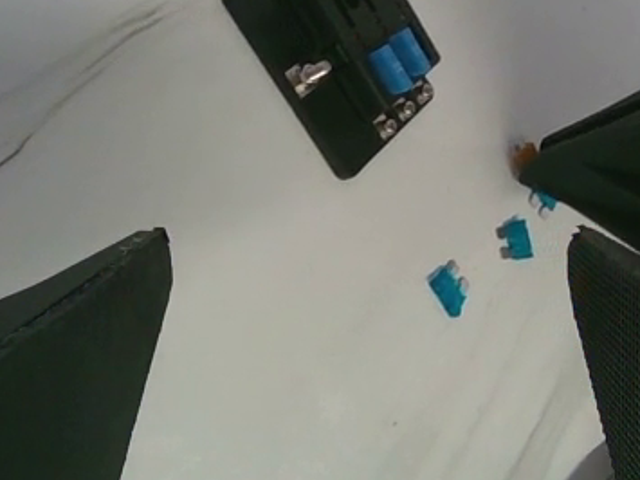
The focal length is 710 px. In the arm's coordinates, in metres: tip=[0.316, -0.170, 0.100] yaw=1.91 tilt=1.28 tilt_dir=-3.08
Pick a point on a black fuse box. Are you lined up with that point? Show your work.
Black fuse box: pixel (325, 15)
Spot straight below the gripper: (148, 276)
Error right in the picture ≈ 0.050 m
Error up in the picture ≈ 0.096 m
Picture right, in the arm's axes = (cos(yaw), sin(yaw)) = (cos(1.91), sin(1.91)) = (-0.333, 0.943)
Picture up, in the arm's axes = (-sin(yaw), cos(yaw)) = (-0.943, -0.333)
Move = error right * picture right + error up * picture up = 0.050 * (-0.333, 0.943) + 0.096 * (-0.943, -0.333) = (-0.107, 0.015) m
Target = tip + move = (0.316, -0.170) + (-0.107, 0.015) = (0.209, -0.155) m
Distance to move = sqrt((-0.107)^2 + 0.015^2) = 0.108 m
Lined up (within 0.02 m)? 0.108 >= 0.02, so no
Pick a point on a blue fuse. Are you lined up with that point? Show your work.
Blue fuse: pixel (390, 73)
Spot straight below the gripper: (148, 276)
Error right in the picture ≈ 0.075 m
Error up in the picture ≈ 0.078 m
Picture right, in the arm's axes = (cos(yaw), sin(yaw)) = (cos(1.91), sin(1.91)) = (-0.333, 0.943)
Picture up, in the arm's axes = (-sin(yaw), cos(yaw)) = (-0.943, -0.333)
Move = error right * picture right + error up * picture up = 0.075 * (-0.333, 0.943) + 0.078 * (-0.943, -0.333) = (-0.099, 0.045) m
Target = tip + move = (0.316, -0.170) + (-0.099, 0.045) = (0.217, -0.125) m
Distance to move = sqrt((-0.099)^2 + 0.045^2) = 0.109 m
Lined up (within 0.02 m)? 0.109 >= 0.02, so no
